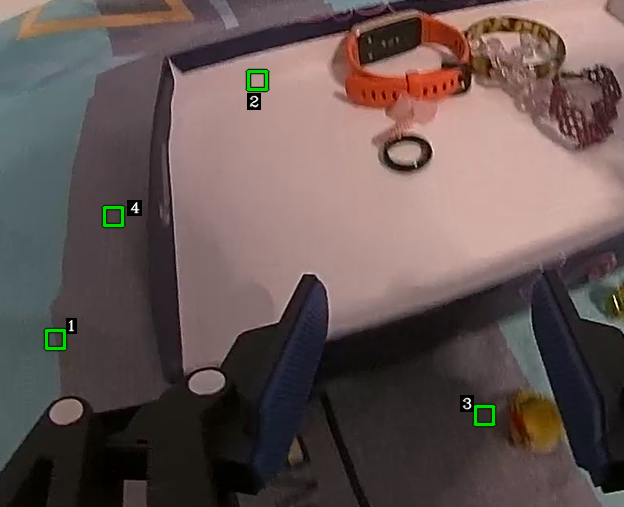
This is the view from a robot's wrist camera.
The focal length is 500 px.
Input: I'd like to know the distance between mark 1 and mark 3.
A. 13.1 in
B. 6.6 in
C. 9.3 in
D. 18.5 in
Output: B. 6.6 in
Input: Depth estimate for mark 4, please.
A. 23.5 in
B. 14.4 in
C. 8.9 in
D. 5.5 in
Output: C. 8.9 in
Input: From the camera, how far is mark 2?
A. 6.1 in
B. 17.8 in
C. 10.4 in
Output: C. 10.4 in
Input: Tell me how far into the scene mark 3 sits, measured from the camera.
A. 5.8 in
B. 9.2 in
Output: A. 5.8 in
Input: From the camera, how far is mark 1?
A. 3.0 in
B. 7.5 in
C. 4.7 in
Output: B. 7.5 in
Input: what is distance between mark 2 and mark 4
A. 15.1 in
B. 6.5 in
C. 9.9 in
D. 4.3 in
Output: D. 4.3 in
